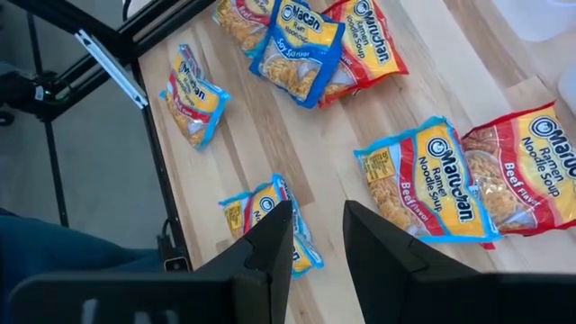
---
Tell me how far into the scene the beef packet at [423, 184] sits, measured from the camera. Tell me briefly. Maybe 31.8 centimeters.
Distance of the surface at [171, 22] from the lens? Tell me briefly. Its depth is about 54.7 centimeters.
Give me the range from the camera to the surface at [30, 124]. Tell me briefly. Depth: 212.8 centimeters.
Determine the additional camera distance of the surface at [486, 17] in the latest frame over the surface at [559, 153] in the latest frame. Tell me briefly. Around 6.8 centimeters deeper.
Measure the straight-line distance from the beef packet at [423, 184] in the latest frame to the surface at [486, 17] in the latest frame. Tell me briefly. Around 23.2 centimeters, point to point.
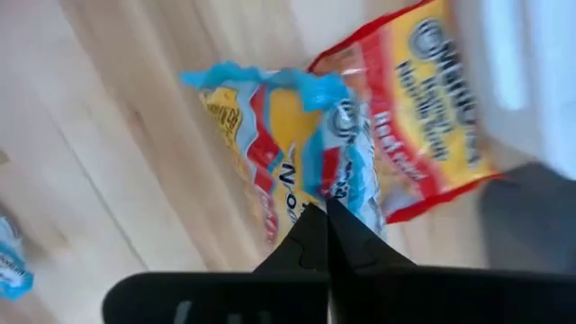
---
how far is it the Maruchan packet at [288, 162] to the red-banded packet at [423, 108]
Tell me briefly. Close to 10.5 centimeters.
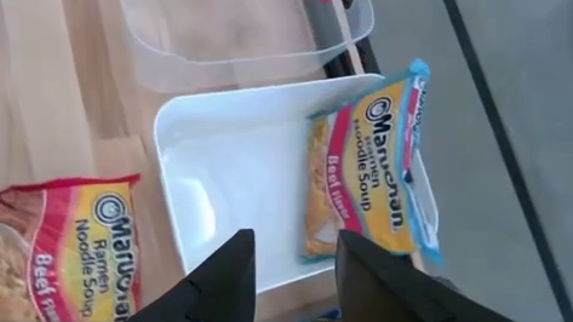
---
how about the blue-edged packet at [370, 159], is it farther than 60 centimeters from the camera no
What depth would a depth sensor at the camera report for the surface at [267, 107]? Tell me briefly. 30.9 centimeters or so.
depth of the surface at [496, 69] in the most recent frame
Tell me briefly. That's 175.1 centimeters.
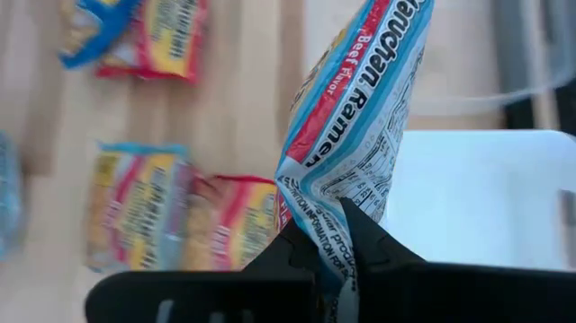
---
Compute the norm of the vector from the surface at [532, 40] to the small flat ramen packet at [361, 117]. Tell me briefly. I get 26.0 centimeters.
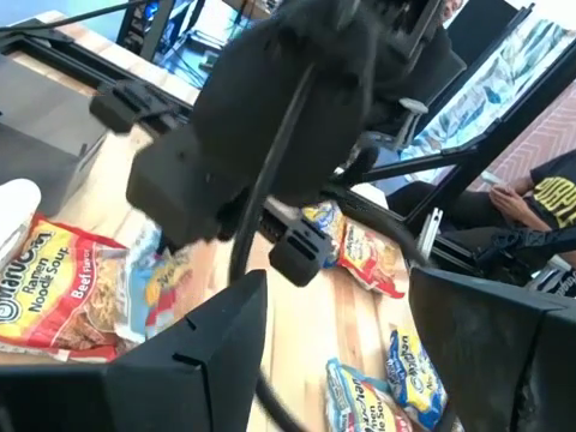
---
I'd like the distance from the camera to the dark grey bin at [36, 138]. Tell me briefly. Roughly 47.3 centimeters from the viewpoint.
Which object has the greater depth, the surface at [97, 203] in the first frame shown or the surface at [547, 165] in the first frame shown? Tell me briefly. the surface at [97, 203] in the first frame shown
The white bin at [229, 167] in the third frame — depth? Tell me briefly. It's roughly 33.3 centimeters from the lens.
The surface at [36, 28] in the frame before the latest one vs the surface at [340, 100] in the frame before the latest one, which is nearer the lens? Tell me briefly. That's the surface at [340, 100] in the frame before the latest one.
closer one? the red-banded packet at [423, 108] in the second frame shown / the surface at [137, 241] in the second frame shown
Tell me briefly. Should be the red-banded packet at [423, 108] in the second frame shown.
